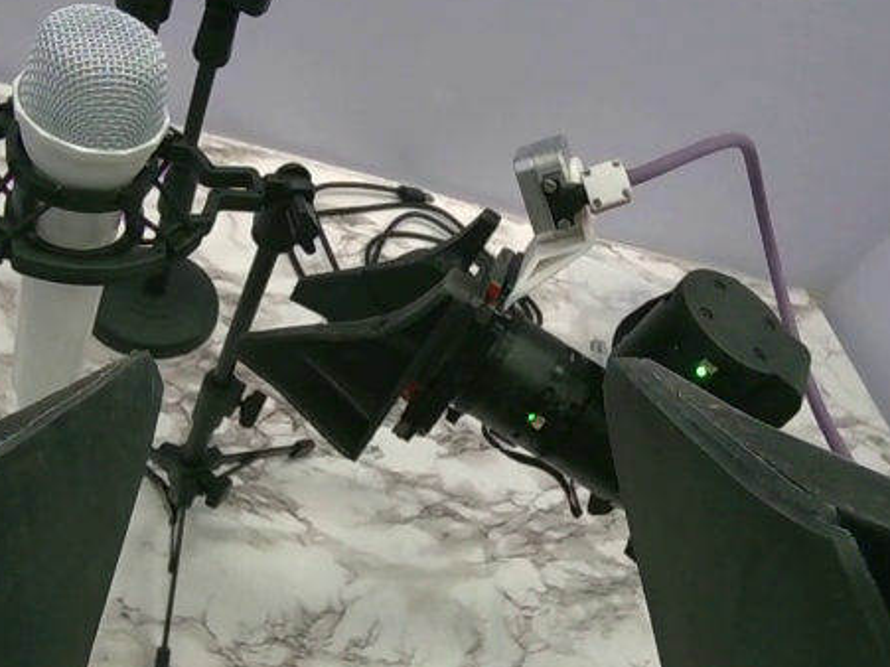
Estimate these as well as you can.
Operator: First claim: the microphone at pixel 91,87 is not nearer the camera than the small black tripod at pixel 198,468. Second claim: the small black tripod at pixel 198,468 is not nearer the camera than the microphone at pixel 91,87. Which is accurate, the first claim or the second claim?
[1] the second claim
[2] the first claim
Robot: [1] the second claim
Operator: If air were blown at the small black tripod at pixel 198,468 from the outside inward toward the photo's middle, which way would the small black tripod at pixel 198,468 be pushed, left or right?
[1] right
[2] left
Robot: [1] right
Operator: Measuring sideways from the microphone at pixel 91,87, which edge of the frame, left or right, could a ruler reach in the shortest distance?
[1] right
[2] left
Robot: [2] left
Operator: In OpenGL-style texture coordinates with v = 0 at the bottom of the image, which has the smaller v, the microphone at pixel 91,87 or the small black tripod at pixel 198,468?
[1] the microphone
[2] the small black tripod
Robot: [2] the small black tripod
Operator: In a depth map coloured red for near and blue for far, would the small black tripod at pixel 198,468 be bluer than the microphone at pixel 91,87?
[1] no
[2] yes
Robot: [2] yes
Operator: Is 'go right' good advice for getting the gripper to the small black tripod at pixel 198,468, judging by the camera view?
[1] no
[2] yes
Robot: [1] no
